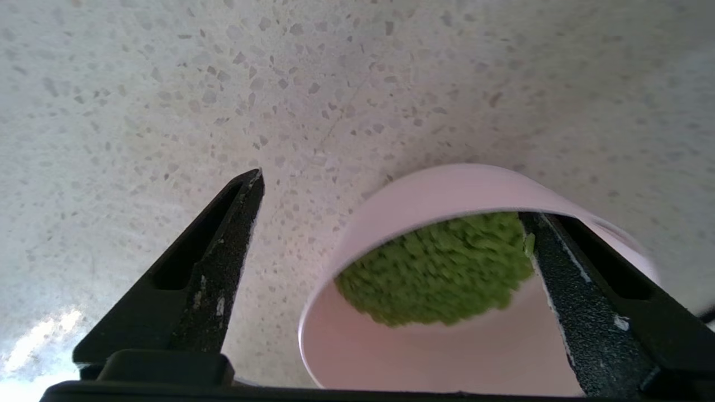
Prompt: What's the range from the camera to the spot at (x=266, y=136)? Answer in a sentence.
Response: Judging by eye, the spot at (x=266, y=136) is 13 cm from the camera.

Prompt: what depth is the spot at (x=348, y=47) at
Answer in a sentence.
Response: The depth of the spot at (x=348, y=47) is 12 cm.

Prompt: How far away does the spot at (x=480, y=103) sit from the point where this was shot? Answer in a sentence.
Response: The distance between the camera and the spot at (x=480, y=103) comes out to 13 cm.

